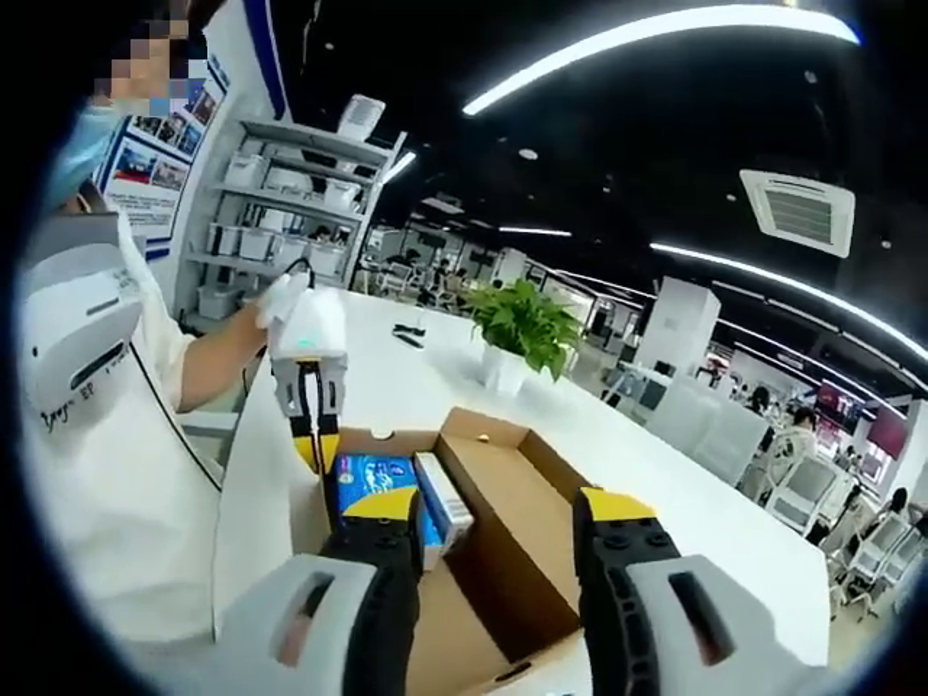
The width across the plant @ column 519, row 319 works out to 185 millimetres.
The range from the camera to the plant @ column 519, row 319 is 830 millimetres.
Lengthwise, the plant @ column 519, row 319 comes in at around 327 millimetres.
